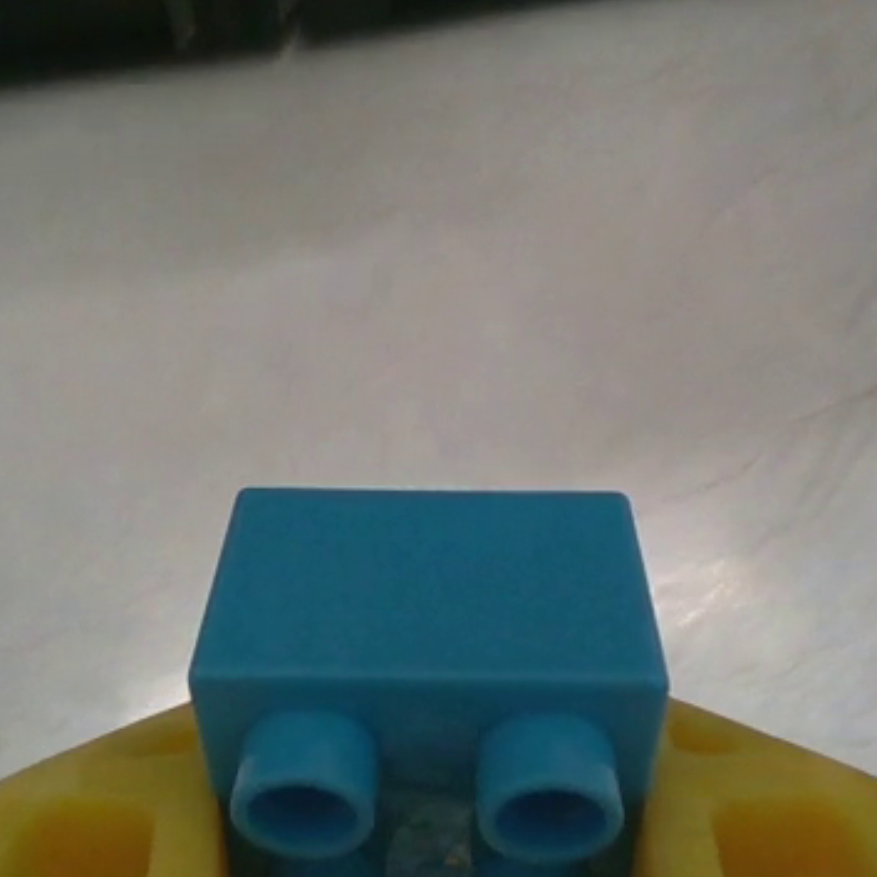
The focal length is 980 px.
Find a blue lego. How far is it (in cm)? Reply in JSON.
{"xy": [427, 677], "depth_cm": 6.6}
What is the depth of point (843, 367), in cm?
21.6
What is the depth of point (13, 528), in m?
0.192
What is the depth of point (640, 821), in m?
0.070
